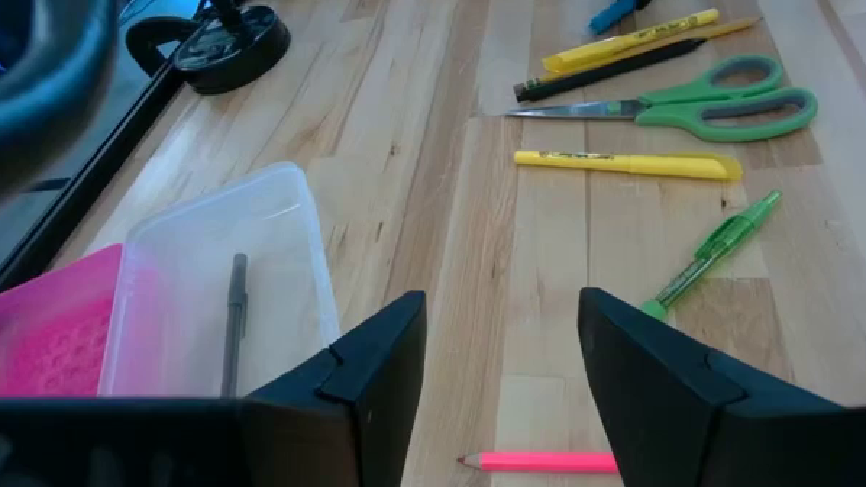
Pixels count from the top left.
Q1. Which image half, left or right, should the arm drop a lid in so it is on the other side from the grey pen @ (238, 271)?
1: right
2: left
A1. 1

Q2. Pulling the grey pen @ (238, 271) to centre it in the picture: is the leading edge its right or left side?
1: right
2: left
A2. 1

